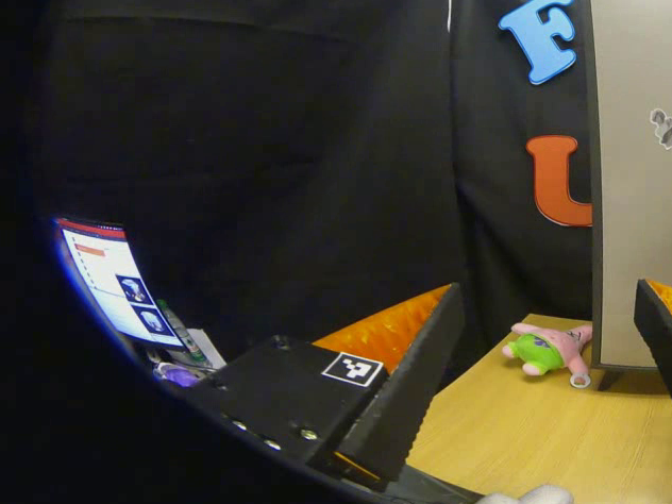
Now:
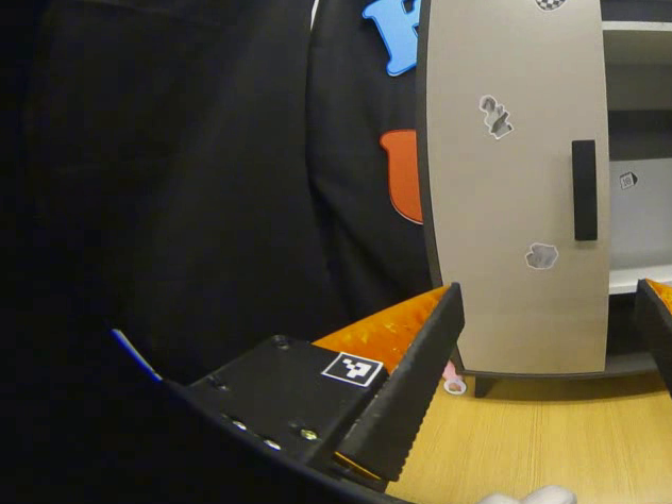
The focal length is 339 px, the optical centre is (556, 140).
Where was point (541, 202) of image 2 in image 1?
out of view
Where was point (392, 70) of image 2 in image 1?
[535, 79]
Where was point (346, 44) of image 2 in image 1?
[484, 54]
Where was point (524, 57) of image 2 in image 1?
out of view
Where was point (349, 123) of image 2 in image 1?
[493, 130]
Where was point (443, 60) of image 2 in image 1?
[610, 75]
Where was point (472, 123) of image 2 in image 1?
[644, 135]
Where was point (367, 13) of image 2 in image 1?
[503, 24]
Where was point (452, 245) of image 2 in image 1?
[618, 246]
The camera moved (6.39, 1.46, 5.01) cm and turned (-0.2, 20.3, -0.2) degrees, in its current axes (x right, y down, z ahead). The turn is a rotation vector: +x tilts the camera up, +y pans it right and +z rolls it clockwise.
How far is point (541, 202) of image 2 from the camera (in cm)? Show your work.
Same point in image 1: out of view, so can't triangulate
Depth by eye ≈ 44.3 cm
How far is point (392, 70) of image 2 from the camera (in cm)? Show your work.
Same point in image 1: (535, 79)
Lens distortion: too large to triangulate
Depth by eye ≈ 89.5 cm
